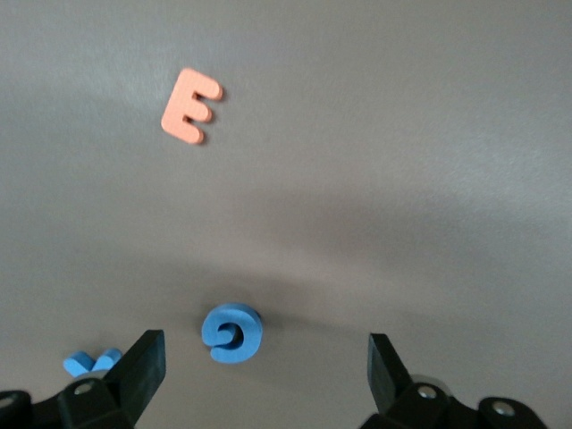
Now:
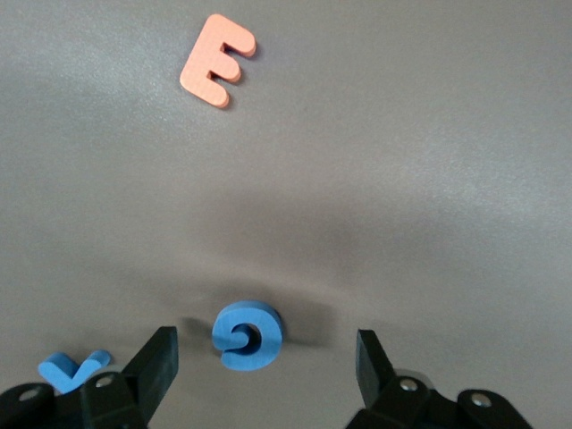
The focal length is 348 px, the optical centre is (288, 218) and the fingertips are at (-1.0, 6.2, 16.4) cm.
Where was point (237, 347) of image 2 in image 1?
[223, 343]
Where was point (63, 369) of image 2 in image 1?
[84, 365]
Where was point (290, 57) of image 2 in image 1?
[253, 98]
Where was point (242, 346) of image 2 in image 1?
[228, 342]
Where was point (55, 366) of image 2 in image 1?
[77, 362]
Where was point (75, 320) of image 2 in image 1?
[90, 323]
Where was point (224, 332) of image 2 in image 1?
[212, 330]
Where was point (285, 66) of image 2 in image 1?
[249, 105]
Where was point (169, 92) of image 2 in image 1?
[152, 134]
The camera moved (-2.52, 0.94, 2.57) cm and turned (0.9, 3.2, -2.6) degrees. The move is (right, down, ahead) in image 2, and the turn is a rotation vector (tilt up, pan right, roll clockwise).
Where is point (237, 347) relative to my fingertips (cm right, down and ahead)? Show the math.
Match in image 1: (223, 343)
Lens distortion: small
Without the rotation = (223, 343) rotated by (-0.9, -3.2, 2.6) degrees = (196, 347)
Shift in x = 196 - 237 = -41 px
Pixels from centre = 196 - 288 = -92 px
Depth = (focal length * move right - pixels from centre * move ahead) / shift = (348 * (-2.52) - (-92) * 2.57) / (-41) = (-876.96 - (-236.44)) / (-41) = -640.52 / (-41) = 15.6 cm
Right of the camera = (x - centre x) * depth / focal length = (237 - 288) * 15.6 / 348 = -2.3 cm
Down from the camera = (y - centre y) * depth / focal length = (347 - 218) * 15.6 / 348 = 5.8 cm
From the fingertips = (right, down, depth) - fingertips = (-2.3, 5.8, 15.6) - (-1.0, 6.2, 16.4) = (-1.3, -0.4, -0.8) cm
Would closing now pinch that exact spot? yes
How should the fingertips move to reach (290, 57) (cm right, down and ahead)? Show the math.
Match in image 1: (253, 98)
Lens distortion: small
Without the rotation = (253, 98) rotated by (-0.9, -3.2, 2.6) degrees = (239, 101)
Shift in x = 239 - 290 = -51 px
Pixels from centre = 239 - 288 = -49 px
Depth = (focal length * move right - pixels from centre * move ahead) / shift = (348 * (-2.52) - (-49) * 2.57) / (-51) = (-876.96 - (-125.93)) / (-51) = -751.03 / (-51) = 14.7 cm
Right of the camera = (x - centre x) * depth / focal length = (290 - 288) * 14.7 / 348 = 0.1 cm
Down from the camera = (y - centre y) * depth / focal length = (57 - 218) * 14.7 / 348 = -6.8 cm
From the fingertips = (right, down, depth) - fingertips = (0.1, -6.8, 14.7) - (-1.0, 6.2, 16.4) = (1.1, -13.0, -1.7) cm
Would closing now pinch that exact spot? no
